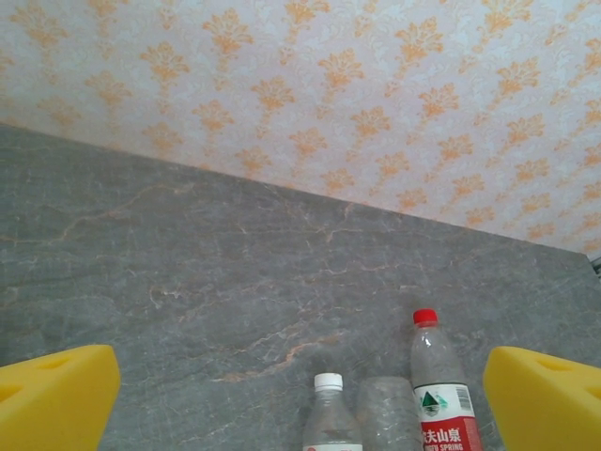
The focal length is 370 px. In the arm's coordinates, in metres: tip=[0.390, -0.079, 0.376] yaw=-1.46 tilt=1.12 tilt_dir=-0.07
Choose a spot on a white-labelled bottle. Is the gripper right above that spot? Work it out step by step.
White-labelled bottle: at (445, 409)
Going straight down, the gripper lands: below the picture
Offset right in the picture ≈ 0.287 m
Offset up in the picture ≈ 0.056 m
Picture right, in the arm's axes = (cos(yaw), sin(yaw)) = (cos(-1.46), sin(-1.46)) = (0.111, -0.994)
Picture up, in the arm's axes = (-sin(yaw), cos(yaw)) = (0.994, 0.111)
Move = offset right × picture right + offset up × picture up = 0.287 × (0.111, -0.994) + 0.056 × (0.994, 0.111) = (0.088, -0.279) m
Goal = tip + move = (0.390, -0.079) + (0.088, -0.279) = (0.478, -0.358) m
Length of the move = √(0.088² + (-0.279)²) = 0.293 m
Lined up (within 0.02 m)? 0.293 ≥ 0.02, so no
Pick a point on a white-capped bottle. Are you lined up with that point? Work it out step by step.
White-capped bottle: at (332, 429)
Going straight down, the gripper lands: below the picture
Offset right in the picture ≈ 0.142 m
Offset up in the picture ≈ 0.028 m
Picture right, in the arm's axes = (cos(yaw), sin(yaw)) = (cos(-1.46), sin(-1.46)) = (0.111, -0.994)
Picture up, in the arm's axes = (-sin(yaw), cos(yaw)) = (0.994, 0.111)
Move = offset right × picture right + offset up × picture up = 0.142 × (0.111, -0.994) + 0.028 × (0.994, 0.111) = (0.044, -0.138) m
Goal = tip + move = (0.390, -0.079) + (0.044, -0.138) = (0.434, -0.217) m
Length of the move = √(0.044² + (-0.138)²) = 0.145 m
Lined up (within 0.02 m)? 0.145 ≥ 0.02, so no
